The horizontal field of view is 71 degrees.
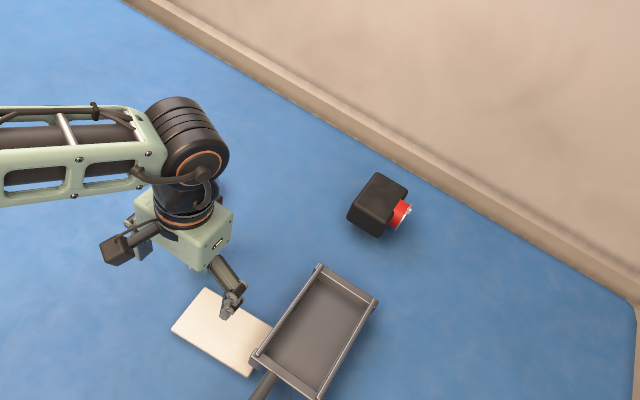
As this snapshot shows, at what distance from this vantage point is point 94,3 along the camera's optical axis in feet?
4.30

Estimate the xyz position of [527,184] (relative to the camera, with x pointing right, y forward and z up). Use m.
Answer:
(0.956, 2.056, 0.071)

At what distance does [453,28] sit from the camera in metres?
1.80

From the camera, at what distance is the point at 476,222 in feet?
3.68

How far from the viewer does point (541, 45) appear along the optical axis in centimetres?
167.6

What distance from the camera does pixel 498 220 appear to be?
2174 millimetres

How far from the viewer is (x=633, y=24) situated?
1.50m

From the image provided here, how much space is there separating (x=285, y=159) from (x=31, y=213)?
1.785 ft

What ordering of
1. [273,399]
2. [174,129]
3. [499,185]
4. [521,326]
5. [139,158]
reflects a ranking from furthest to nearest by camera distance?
[499,185] > [521,326] > [273,399] > [174,129] > [139,158]

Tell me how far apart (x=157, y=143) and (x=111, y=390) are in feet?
1.70

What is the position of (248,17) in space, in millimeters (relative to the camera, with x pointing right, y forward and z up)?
(-367, 2288, 936)

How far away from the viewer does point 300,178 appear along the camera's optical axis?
107.5 centimetres

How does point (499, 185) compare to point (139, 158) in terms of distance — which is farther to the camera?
point (499, 185)

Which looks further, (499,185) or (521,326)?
(499,185)

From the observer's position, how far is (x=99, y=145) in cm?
33.5

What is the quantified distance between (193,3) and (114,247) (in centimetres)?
231.1

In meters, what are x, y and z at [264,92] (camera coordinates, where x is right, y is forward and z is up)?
(-0.154, 1.242, 0.299)

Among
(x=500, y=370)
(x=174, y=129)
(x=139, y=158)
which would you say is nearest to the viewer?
(x=139, y=158)

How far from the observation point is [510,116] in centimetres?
190.2

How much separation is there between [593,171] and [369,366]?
153.6 cm

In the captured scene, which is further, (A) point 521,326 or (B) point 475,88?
(B) point 475,88

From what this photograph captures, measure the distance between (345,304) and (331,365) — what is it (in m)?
0.12

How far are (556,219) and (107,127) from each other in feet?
7.07
